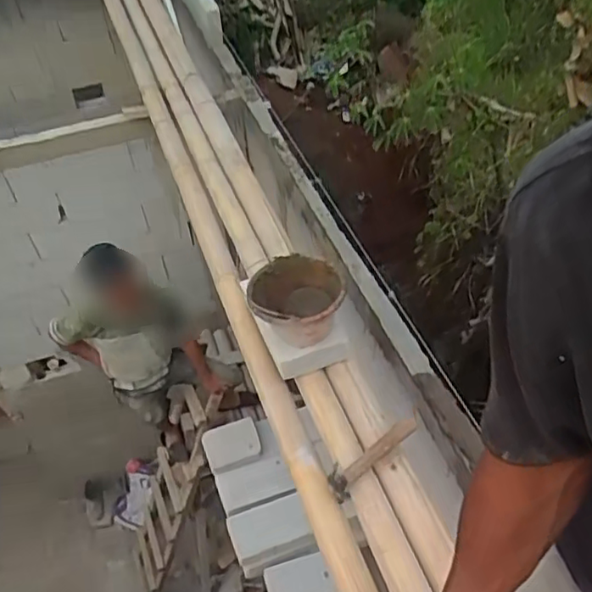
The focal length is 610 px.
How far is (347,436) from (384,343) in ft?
1.545

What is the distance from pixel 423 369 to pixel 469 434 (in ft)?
1.028

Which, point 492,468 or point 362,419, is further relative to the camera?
point 362,419

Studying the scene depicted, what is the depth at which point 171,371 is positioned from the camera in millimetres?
2883

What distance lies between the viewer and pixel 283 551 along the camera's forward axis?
2.707m

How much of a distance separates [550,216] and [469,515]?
32.5cm

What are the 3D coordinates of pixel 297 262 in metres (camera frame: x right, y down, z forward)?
(0.003, -0.091, 1.659)

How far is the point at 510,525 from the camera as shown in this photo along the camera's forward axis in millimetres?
492

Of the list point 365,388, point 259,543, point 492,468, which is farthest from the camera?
point 259,543

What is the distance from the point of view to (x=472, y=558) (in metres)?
0.510

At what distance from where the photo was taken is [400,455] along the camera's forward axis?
4.919 feet

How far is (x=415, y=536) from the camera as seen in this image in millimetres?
1544

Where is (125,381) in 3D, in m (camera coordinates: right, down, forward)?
(-0.763, 0.381, 2.727)

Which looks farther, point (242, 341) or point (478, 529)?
point (242, 341)

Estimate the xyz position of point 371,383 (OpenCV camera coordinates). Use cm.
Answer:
(21.4, 24.7, 171.8)

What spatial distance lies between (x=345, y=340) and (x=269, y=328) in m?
0.237

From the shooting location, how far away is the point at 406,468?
1516 mm

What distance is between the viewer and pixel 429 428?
6.053ft

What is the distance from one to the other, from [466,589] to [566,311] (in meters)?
0.346

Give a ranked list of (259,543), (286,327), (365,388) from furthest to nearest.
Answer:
(259,543) → (365,388) → (286,327)

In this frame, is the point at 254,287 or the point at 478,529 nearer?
the point at 478,529

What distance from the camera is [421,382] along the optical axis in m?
1.965

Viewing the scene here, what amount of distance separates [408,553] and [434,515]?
0.131 meters
